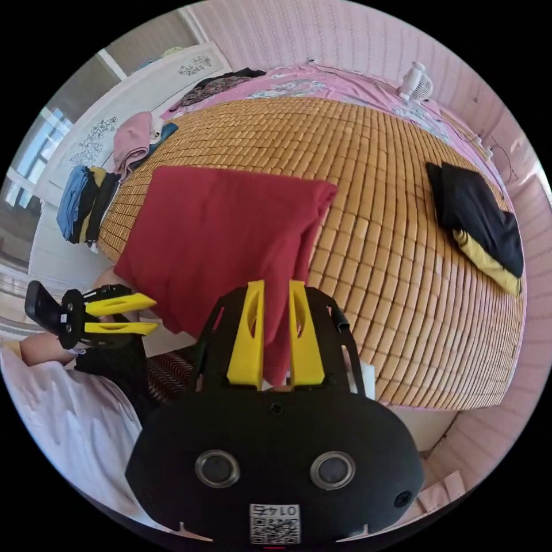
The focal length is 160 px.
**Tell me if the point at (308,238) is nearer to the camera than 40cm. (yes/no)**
Yes

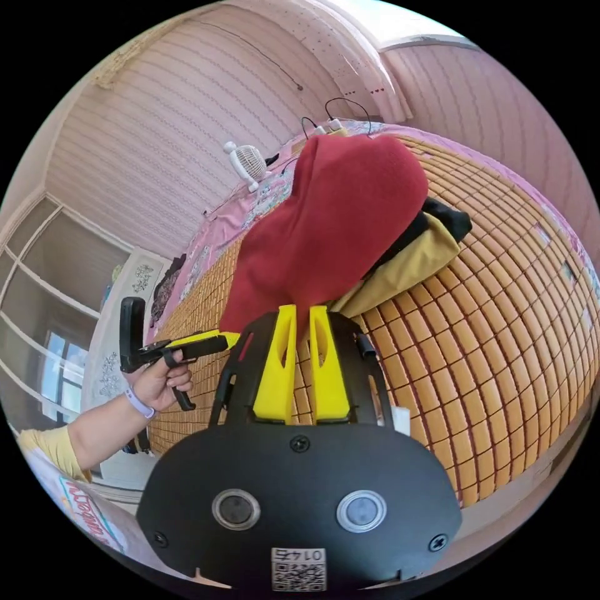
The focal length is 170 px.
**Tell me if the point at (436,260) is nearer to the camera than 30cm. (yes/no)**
Yes

